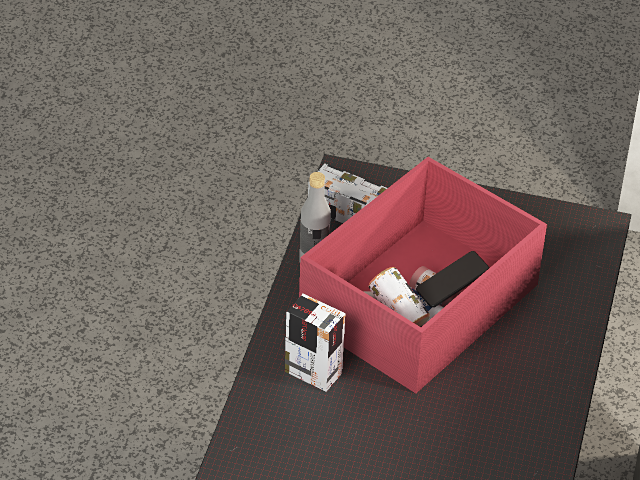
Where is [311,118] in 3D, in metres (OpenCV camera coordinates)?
(-0.024, -0.341, 5.603)

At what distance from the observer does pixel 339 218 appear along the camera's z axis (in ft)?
13.717

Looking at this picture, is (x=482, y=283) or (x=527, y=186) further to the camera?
(x=527, y=186)

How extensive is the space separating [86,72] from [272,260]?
0.931 m

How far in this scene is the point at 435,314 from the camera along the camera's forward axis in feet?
12.846

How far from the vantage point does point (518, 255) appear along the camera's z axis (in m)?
3.917

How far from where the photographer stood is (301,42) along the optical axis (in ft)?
19.194

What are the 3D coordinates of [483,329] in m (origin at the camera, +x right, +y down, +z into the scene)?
(0.324, 0.178, 3.959)

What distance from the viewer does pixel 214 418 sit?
4.789 metres

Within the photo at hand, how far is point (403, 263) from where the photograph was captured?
4100mm

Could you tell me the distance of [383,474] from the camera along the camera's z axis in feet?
12.135

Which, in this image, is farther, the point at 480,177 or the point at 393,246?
the point at 480,177

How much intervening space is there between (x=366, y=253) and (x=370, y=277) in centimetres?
5.0

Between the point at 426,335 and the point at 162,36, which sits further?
the point at 162,36

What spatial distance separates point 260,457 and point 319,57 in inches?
90.02

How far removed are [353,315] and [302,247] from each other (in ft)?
0.862

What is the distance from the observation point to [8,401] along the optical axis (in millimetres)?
4808
